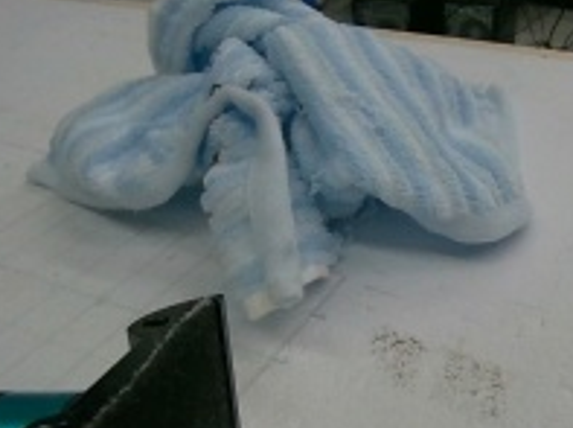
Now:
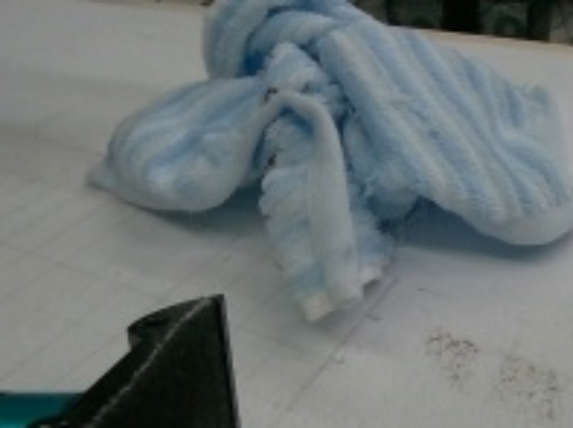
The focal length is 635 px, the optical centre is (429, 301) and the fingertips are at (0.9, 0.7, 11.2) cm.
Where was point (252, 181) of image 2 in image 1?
[197, 178]
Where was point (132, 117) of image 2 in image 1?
[74, 113]
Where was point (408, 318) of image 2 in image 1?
[354, 317]
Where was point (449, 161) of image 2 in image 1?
[395, 158]
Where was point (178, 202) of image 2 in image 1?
[121, 200]
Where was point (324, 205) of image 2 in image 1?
[265, 202]
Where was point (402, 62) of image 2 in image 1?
[350, 59]
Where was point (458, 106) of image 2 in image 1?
[405, 103]
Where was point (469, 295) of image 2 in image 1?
[416, 293]
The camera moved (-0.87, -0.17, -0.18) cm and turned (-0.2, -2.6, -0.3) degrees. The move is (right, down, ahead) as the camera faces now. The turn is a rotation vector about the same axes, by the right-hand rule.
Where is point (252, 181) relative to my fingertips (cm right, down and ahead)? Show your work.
In image 1: (197, 178)
Lens distortion: small
Corrected for the turn = (197, 178) rotated by (0.2, 2.6, 0.3) degrees = (230, 176)
Shift in x = 230 − 252 = -22 px
Pixels from centre = 230 − 429 = -199 px
Depth = (focal length × move right − pixels from centre × move ahead) / shift = (635 × (-0.87) − (-199) × (-0.18)) / (-22) = (-552.45 − 35.82) / (-22) = -588.27 / (-22) = 26.7 cm
Right of the camera = (x − centre x) × depth / focal length = (252 − 429) × 26.7 / 635 = -7.4 cm
Down from the camera = (y − centre y) × depth / focal length = (181 − 301) × 26.7 / 635 = -5.0 cm
From the fingertips = (right, down, depth) − fingertips = (-7.4, -5.0, 26.7) − (0.9, 0.7, 11.2) = (-8.3, -5.7, 15.5) cm
Between the fingers? no
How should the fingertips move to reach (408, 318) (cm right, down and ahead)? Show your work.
In image 1: (354, 317)
Lens distortion: small
Corrected for the turn = (354, 317) rotated by (0.2, 2.6, 0.3) degrees = (383, 314)
Shift in x = 383 − 408 = -25 px
Pixels from centre = 383 − 429 = -46 px
Depth = (focal length × move right − pixels from centre × move ahead) / shift = (635 × (-0.87) − (-46) × (-0.18)) / (-25) = (-552.45 − 8.28) / (-25) = -560.73 / (-25) = 22.4 cm
Right of the camera = (x − centre x) × depth / focal length = (408 − 429) × 22.4 / 635 = -0.7 cm
Down from the camera = (y − centre y) × depth / focal length = (318 − 301) × 22.4 / 635 = 0.6 cm
From the fingertips = (right, down, depth) − fingertips = (-0.7, 0.6, 22.4) − (0.9, 0.7, 11.2) = (-1.6, -0.1, 11.2) cm
Between the fingers? no
